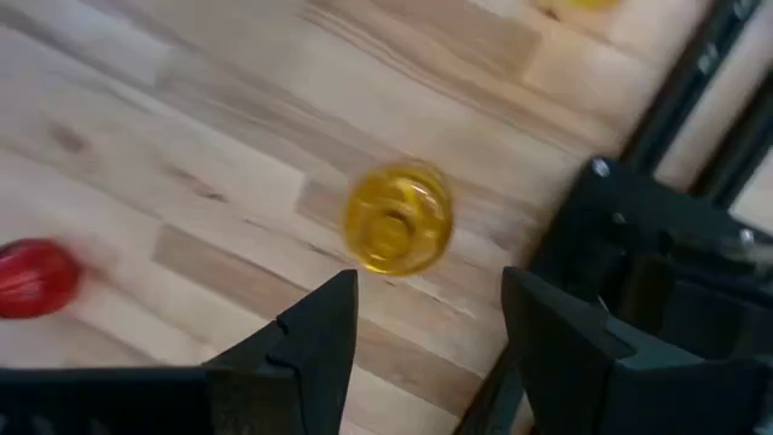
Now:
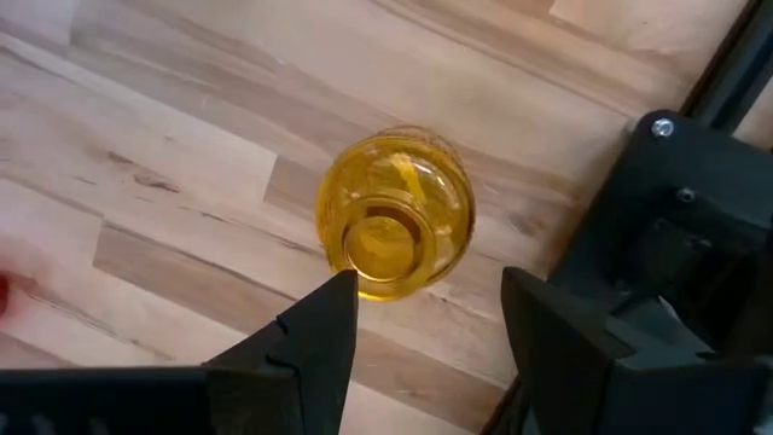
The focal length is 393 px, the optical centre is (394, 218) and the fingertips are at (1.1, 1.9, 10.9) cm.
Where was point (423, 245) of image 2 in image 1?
[416, 236]
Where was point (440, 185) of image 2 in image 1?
[430, 202]
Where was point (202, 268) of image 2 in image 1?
[239, 265]
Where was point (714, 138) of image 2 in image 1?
[638, 178]
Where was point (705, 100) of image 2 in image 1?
[634, 150]
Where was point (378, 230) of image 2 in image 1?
[387, 225]
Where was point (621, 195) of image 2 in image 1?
[571, 218]
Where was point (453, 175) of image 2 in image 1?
[439, 196]
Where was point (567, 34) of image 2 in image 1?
[535, 96]
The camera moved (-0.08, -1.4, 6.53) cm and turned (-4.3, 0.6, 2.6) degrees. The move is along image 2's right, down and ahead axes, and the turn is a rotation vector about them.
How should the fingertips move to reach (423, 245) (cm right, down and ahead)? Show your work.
In image 1: (416, 236)
Lens distortion: small
Corrected for the turn = (416, 236) rotated by (4.3, -0.6, -2.6) degrees = (412, 206)
Shift in y = 206 - 245 = -39 px
Pixels from centre = 206 - 218 = -12 px
Depth = (focal length * move down - pixels from centre * move ahead) / shift = (393 * (-1.4) - (-12) * 6.53) / (-39) = (-550.2 - (-78.36)) / (-39) = -471.84 / (-39) = 12.1 cm
Right of the camera = (x - centre x) * depth / focal length = (423 - 394) * 12.1 / 393 = 0.9 cm
Down from the camera = (y - centre y) * depth / focal length = (245 - 218) * 12.1 / 393 = 0.8 cm
From the fingertips = (right, down, depth) - fingertips = (0.9, 0.8, 12.1) - (1.1, 1.9, 10.9) = (-0.2, -1.1, 1.2) cm
If I closed now, would that point be between the fingertips? maybe
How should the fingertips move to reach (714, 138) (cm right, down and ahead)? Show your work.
In image 1: (638, 178)
Lens distortion: small
Corrected for the turn = (638, 178) rotated by (4.3, -0.6, -2.6) degrees = (632, 137)
Shift in x = 632 - 714 = -82 px
Pixels from centre = 632 - 394 = 238 px
Depth = (focal length * move right - pixels from centre * move ahead) / shift = (393 * (-0.08) - 238 * 6.53) / (-82) = (-31.44 - 1554.14) / (-82) = -1585.58 / (-82) = 19.3 cm
Right of the camera: about 15.9 cm
Down from the camera: about -4.0 cm
From the fingertips = (right, down, depth) - fingertips = (15.9, -4.0, 19.3) - (1.1, 1.9, 10.9) = (14.8, -5.9, 8.4) cm
If I closed now, would that point be between the fingertips? no
